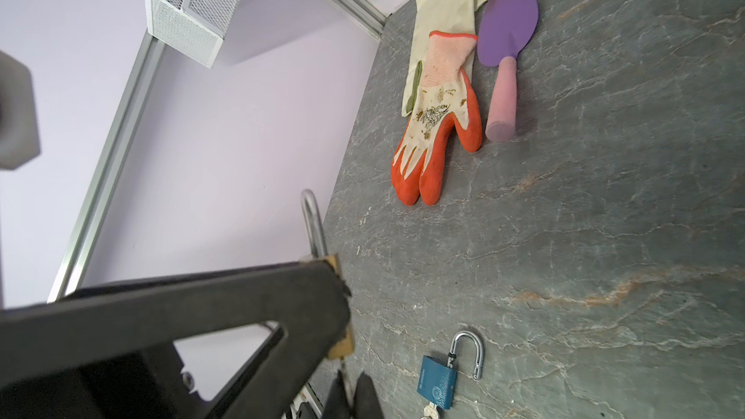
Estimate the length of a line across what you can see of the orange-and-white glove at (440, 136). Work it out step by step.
Actual size: about 21.0 cm
Endpoints: (422, 199), (472, 34)
Apparent size = sqrt((472 - 422)^2 + (199 - 34)^2) = 172 px
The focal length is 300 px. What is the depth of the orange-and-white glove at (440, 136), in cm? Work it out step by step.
Depth = focal length * actual size / apparent size = 300 * 21.0 / 172 = 36.6 cm
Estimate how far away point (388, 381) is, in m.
0.36
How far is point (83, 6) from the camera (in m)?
0.47
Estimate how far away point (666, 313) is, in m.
0.18
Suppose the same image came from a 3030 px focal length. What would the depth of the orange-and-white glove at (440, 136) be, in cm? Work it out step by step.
Depth = focal length * actual size / apparent size = 3030 * 21.0 / 172 = 369.9 cm
